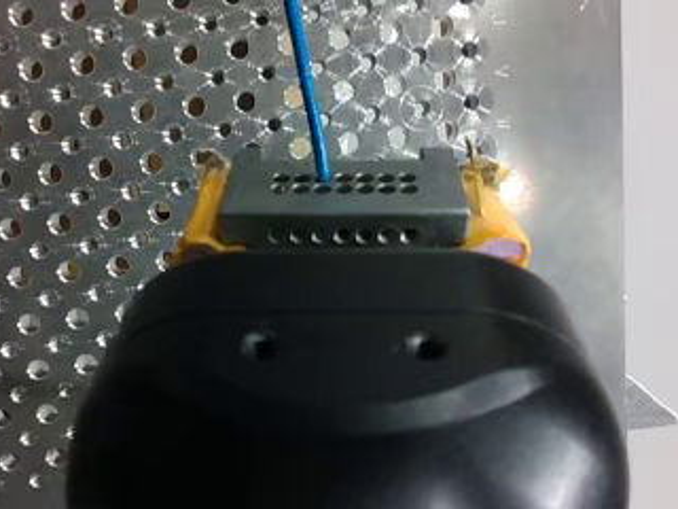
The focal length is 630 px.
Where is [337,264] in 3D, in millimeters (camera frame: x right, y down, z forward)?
(0, 1, 93)

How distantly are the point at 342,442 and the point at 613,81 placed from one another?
24.2cm

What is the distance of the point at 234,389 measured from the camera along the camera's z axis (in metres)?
0.072

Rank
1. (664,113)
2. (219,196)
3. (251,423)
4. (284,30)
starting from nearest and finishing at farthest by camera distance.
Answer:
1. (251,423)
2. (219,196)
3. (284,30)
4. (664,113)

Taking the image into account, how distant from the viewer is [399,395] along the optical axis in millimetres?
71

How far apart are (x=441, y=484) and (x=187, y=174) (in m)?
0.210

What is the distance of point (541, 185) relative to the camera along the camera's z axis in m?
0.268

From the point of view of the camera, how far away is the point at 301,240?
0.121 meters

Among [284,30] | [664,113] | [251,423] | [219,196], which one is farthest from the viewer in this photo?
[664,113]

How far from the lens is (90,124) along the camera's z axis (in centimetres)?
25.1

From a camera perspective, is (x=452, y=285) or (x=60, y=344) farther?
(x=60, y=344)

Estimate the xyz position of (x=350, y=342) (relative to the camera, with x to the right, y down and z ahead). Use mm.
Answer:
(1, 11, 78)

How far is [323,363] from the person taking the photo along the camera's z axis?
2.93 inches

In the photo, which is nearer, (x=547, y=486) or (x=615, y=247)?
(x=547, y=486)

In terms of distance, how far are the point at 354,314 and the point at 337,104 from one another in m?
0.186

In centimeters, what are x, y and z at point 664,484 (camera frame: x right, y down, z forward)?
(16.1, 11.4, 31.9)

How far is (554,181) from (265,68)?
0.127m

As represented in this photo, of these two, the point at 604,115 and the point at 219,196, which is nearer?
the point at 219,196

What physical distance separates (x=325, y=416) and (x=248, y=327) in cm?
1.7

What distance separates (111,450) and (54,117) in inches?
8.16

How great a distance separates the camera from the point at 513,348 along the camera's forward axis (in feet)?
0.254

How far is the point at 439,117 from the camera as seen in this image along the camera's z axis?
0.849 feet

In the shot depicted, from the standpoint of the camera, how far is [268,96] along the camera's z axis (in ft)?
0.829
